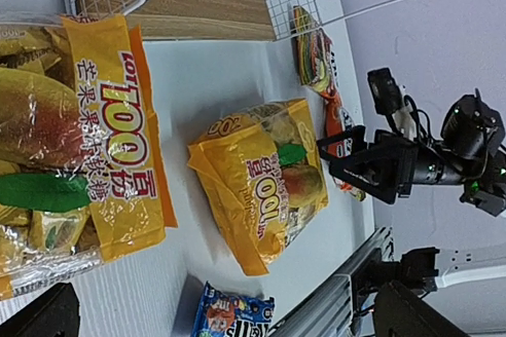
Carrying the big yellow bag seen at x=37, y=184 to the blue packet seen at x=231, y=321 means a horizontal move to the right in the frame.
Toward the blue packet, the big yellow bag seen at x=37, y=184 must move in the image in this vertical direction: down.
